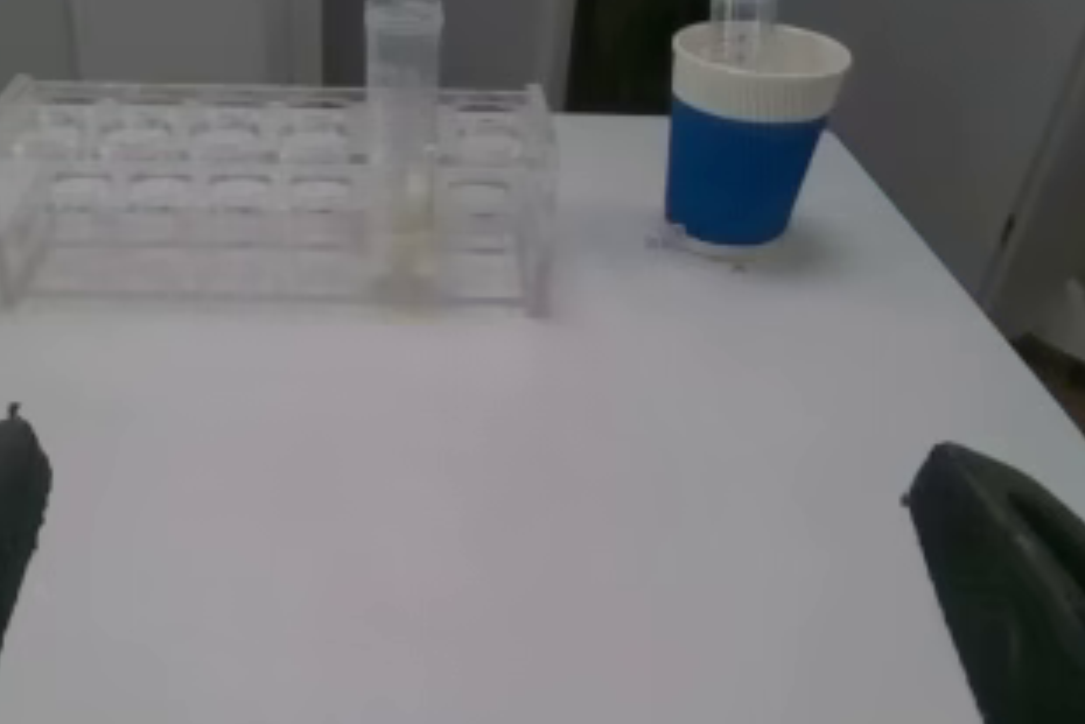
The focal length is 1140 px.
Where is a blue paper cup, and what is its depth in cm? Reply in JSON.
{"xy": [754, 106], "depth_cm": 48.9}
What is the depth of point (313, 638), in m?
0.341
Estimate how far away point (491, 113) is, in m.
0.521
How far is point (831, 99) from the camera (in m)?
0.501
